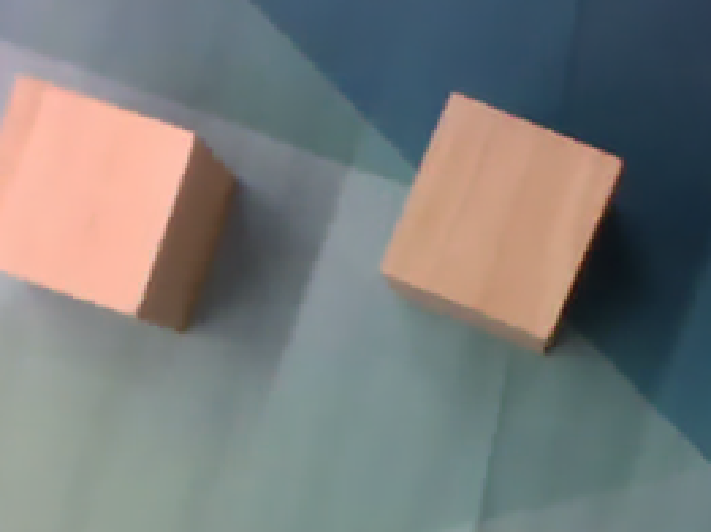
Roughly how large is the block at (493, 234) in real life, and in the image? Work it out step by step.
Physical span ≈ 6.3 cm
Edge pixels: (460, 317), (538, 126)
Span in pixels = √((538 − 460)² + (317 − 126)²) = 206 px
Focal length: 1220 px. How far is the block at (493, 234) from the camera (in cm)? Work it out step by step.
Distance from the camera = focal length × physical span / span in pixels = 1220 × 6.3 / 206 = 37.3 cm
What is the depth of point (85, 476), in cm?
43.7
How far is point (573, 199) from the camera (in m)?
0.376
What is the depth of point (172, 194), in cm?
37.9
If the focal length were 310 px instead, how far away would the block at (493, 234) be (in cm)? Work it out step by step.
Distance from the camera = focal length × physical span / span in pixels = 310 × 6.3 / 206 = 9.5 cm
